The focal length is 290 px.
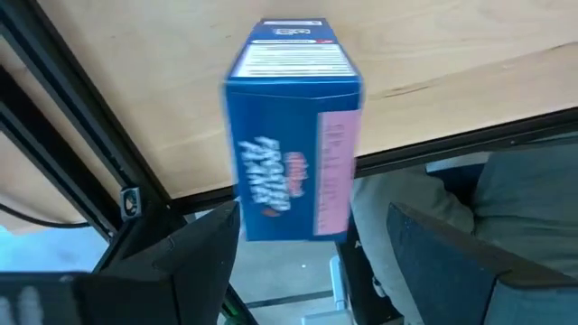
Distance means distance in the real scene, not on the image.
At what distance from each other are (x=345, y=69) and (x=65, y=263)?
38.0cm

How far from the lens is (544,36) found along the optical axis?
18.5 cm

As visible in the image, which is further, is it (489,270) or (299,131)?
(299,131)

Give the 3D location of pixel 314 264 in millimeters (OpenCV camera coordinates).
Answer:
(119, 500, 1464)

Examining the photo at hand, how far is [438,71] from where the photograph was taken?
20.0 centimetres

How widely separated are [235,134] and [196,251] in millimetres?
41

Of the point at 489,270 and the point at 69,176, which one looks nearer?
the point at 489,270

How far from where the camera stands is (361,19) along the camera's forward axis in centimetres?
18.3

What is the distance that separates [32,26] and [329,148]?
21.2 cm

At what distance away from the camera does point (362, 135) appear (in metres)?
0.231

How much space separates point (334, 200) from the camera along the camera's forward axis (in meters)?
0.111

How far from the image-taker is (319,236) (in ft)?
0.401

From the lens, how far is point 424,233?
0.082m

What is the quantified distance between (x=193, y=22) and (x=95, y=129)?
0.113 m

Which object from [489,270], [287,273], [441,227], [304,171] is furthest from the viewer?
[287,273]

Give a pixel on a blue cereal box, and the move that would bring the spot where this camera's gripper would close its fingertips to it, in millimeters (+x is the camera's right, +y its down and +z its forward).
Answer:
(293, 135), offset (-9, -29, -14)

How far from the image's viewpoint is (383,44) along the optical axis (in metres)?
0.191

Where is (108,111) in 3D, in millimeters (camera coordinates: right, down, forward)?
(-139, -41, 222)
